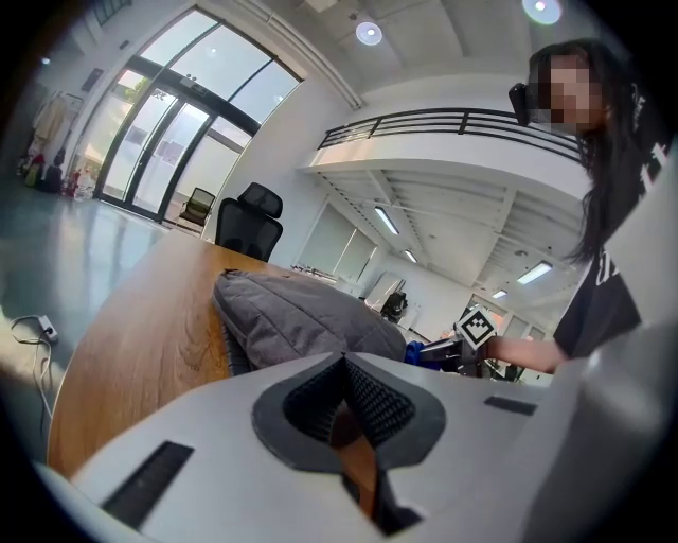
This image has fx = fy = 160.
Operator: Is the distance from the camera to the spot at pixel x=433, y=352 smaller than the distance from the camera to the spot at pixel x=298, y=257?
Robot: yep
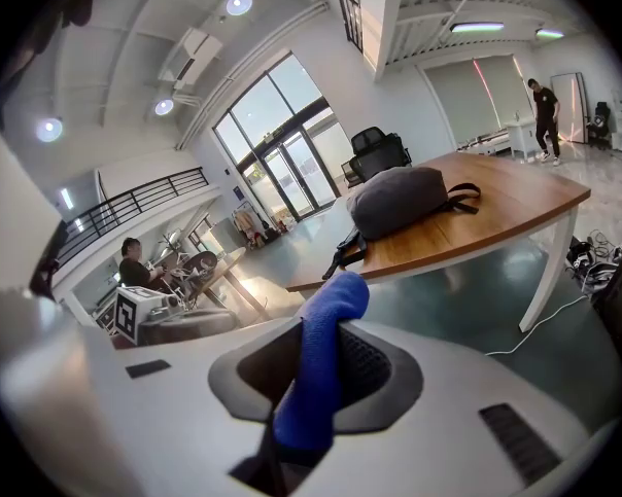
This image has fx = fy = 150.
Operator: Is the distance from the camera to the spot at pixel x=255, y=286 smaller than the distance from the camera to the spot at pixel x=387, y=196?
Robot: nope
